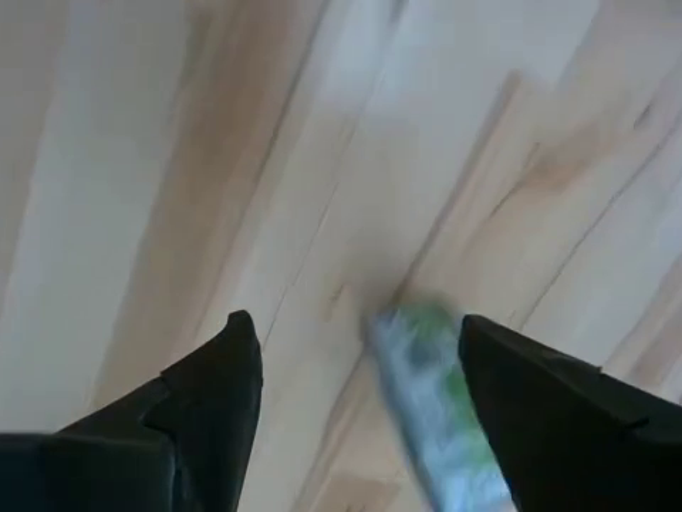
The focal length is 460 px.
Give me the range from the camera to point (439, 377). about 7.9 inches
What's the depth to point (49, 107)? about 6.2 inches
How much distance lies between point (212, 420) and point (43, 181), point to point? about 5.6 inches
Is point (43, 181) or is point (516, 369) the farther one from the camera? point (43, 181)
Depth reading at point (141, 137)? about 6.5 inches
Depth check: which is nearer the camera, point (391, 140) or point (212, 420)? point (212, 420)
